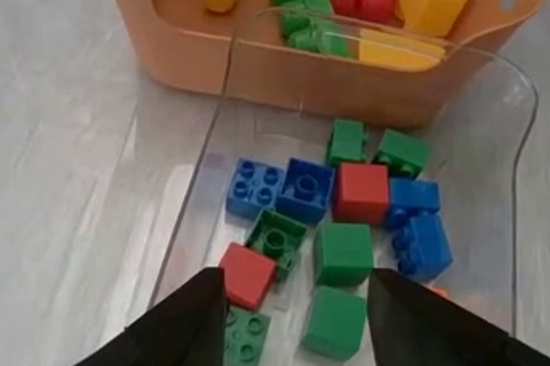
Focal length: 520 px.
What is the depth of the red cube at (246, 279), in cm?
30.6
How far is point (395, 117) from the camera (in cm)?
37.7
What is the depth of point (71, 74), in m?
0.407
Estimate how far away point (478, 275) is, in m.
0.343
